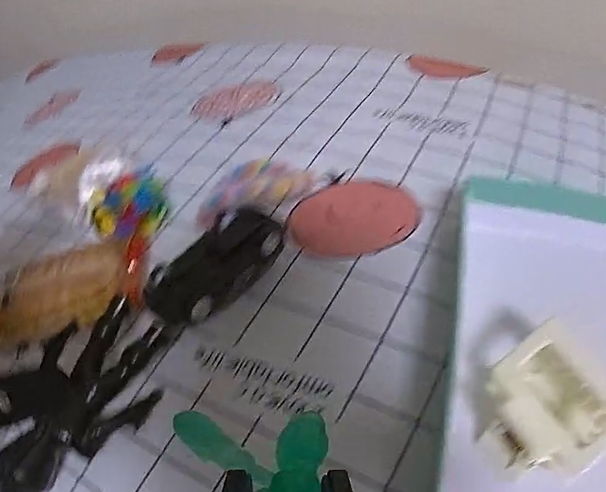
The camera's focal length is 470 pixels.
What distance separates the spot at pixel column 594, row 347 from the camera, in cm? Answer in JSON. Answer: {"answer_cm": 17.6}
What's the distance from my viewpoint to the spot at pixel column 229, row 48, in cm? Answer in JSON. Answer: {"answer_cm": 47.1}
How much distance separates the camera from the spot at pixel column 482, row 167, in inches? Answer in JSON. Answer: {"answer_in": 10.8}
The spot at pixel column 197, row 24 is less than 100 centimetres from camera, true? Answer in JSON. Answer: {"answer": true}
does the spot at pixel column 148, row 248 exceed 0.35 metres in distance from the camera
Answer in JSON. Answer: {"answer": false}
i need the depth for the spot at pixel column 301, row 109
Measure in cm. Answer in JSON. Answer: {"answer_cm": 34.9}
